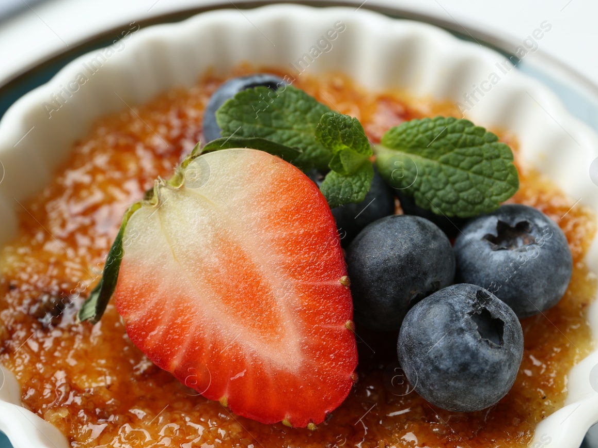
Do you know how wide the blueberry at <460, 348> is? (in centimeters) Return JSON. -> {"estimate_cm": 1.6}
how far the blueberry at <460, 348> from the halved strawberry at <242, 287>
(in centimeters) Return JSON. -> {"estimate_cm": 2.9}
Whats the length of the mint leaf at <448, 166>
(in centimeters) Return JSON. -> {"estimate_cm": 2.1}
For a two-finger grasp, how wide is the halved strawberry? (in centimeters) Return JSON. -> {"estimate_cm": 3.0}
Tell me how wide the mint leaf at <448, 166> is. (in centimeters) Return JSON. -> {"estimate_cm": 1.4}
